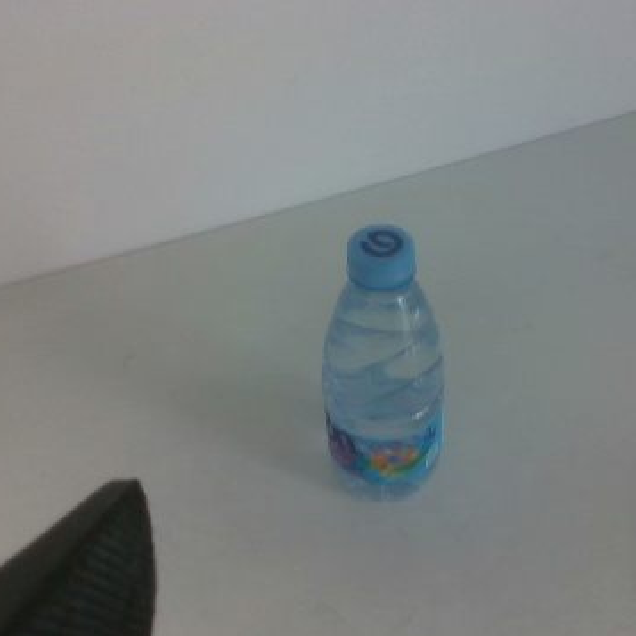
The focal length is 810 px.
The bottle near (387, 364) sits 40.3 centimetres from the camera.
